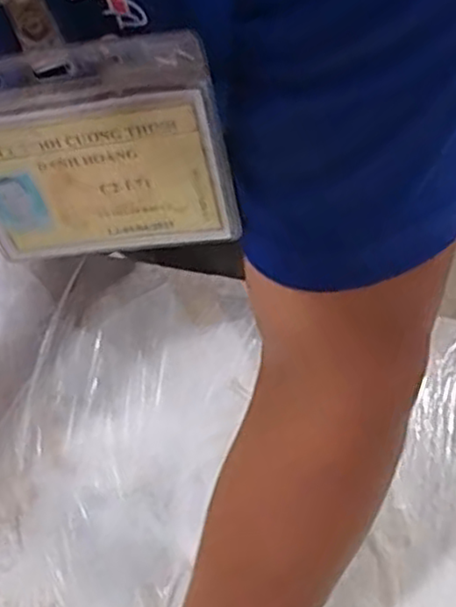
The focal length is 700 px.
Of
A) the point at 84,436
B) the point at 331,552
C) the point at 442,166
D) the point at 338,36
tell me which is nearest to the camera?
the point at 338,36

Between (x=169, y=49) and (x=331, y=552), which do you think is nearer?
(x=169, y=49)

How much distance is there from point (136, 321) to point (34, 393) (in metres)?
0.101

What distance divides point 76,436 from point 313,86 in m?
0.378

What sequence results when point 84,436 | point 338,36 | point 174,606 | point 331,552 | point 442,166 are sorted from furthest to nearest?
point 84,436 → point 174,606 → point 331,552 → point 442,166 → point 338,36

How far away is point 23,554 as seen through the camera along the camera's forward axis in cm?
48.6

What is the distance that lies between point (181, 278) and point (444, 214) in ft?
1.158

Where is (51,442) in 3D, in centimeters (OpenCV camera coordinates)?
(-13.5, 10.7, 52.9)

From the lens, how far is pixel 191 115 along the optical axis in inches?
9.38

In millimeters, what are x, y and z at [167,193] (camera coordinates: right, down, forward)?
(-23, -40, 263)

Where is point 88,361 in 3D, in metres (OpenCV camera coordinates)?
(-0.114, 0.047, 0.567)

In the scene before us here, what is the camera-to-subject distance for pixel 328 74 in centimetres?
22.2

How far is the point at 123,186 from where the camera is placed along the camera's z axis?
260 millimetres

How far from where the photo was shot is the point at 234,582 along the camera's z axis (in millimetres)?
363

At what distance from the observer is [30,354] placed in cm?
57.2

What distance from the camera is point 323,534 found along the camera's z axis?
0.338m

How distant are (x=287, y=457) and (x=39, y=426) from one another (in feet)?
0.852

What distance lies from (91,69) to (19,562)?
0.376 metres

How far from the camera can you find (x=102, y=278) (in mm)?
611

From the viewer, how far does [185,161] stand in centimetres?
25.3

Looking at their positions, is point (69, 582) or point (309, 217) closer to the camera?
point (309, 217)

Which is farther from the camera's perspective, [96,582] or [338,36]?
[96,582]

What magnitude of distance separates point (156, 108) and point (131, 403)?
344mm
